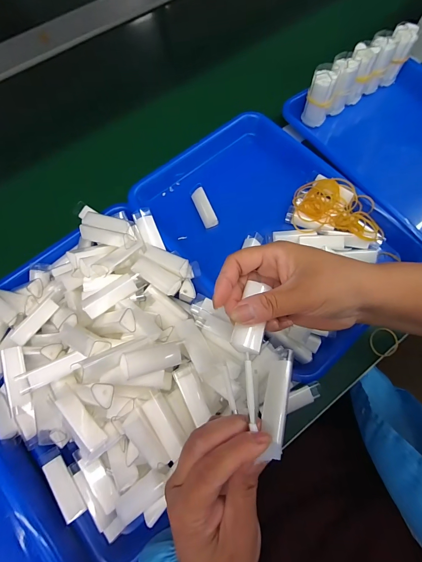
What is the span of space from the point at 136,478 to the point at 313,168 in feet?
1.398

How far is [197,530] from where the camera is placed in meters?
0.171

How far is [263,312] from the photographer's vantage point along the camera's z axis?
202 millimetres

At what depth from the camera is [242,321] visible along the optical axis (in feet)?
0.660

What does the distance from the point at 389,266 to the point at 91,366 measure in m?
0.245

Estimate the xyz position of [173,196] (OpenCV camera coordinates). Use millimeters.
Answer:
(-53, -121, 410)

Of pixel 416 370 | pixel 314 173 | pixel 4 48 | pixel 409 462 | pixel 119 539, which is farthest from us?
pixel 416 370

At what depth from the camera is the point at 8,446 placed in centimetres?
27.5

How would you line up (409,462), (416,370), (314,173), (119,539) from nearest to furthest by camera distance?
(409,462), (119,539), (314,173), (416,370)

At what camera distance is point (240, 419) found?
0.193m

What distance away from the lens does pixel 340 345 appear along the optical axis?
32.2cm

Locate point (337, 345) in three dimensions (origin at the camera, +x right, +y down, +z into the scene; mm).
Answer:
(143, 73, 323)

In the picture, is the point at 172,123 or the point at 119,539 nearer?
the point at 119,539

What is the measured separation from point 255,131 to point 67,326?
1.224 feet

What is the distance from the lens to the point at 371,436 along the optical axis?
0.274 metres

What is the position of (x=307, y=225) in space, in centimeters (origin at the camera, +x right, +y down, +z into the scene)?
(12.8, -7.4, 38.1)

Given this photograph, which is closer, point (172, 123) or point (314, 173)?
point (314, 173)

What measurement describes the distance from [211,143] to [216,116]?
34.3 cm

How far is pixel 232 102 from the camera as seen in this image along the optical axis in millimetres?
693

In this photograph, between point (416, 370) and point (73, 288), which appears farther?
point (416, 370)

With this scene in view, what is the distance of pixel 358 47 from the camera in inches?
16.18

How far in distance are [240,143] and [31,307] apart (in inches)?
14.24

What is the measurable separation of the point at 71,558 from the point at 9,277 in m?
0.301
